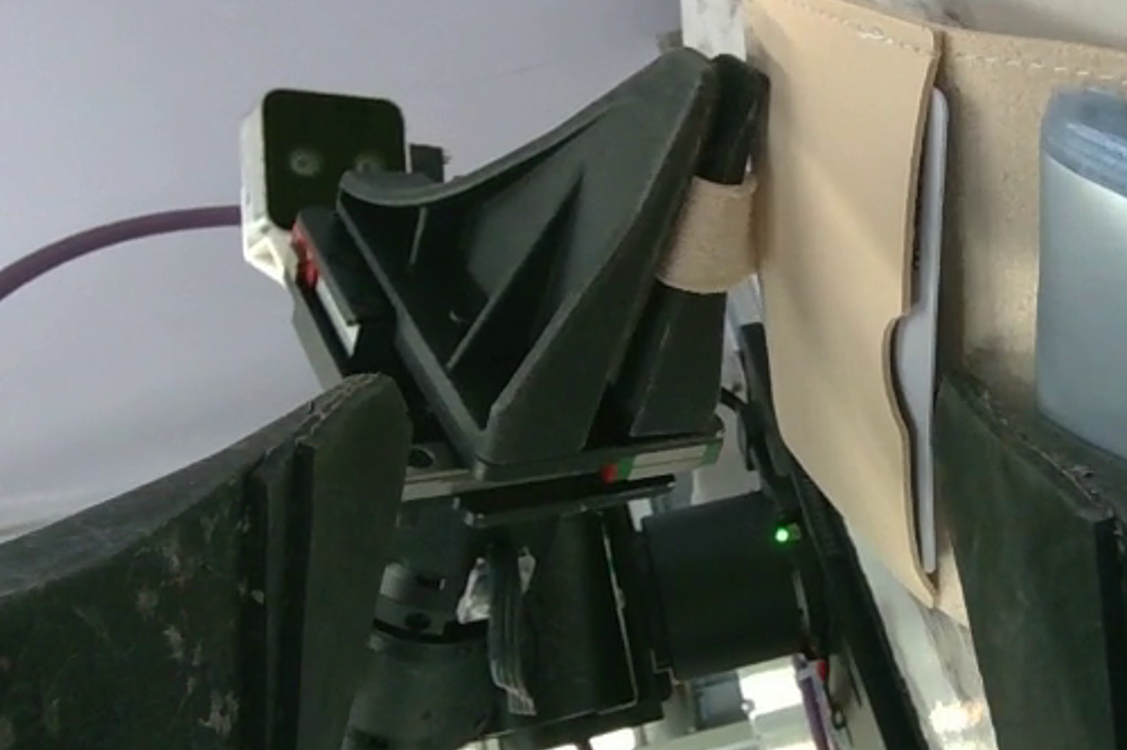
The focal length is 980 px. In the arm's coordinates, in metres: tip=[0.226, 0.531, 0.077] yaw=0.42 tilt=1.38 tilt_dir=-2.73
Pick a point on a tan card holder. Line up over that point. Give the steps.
Tan card holder: pixel (857, 61)
Going straight down, the gripper lands at: (899, 355)
Error right in the image ~ -0.032 m
Error up in the image ~ 0.033 m
Image right, in the arm's axes = (cos(yaw), sin(yaw)) = (cos(0.42), sin(0.42)) = (0.913, 0.408)
Image up, in the arm's axes = (-sin(yaw), cos(yaw)) = (-0.408, 0.913)
Move = error right * image right + error up * image up = -0.032 * (0.913, 0.408) + 0.033 * (-0.408, 0.913) = (-0.043, 0.017) m
New position = tip + move = (0.226, 0.531) + (-0.043, 0.017) = (0.183, 0.548) m
Distance to move = sqrt((-0.043)**2 + 0.017**2) = 0.046 m
Lined up already (within 0.02 m)? 0.046 >= 0.02, so no
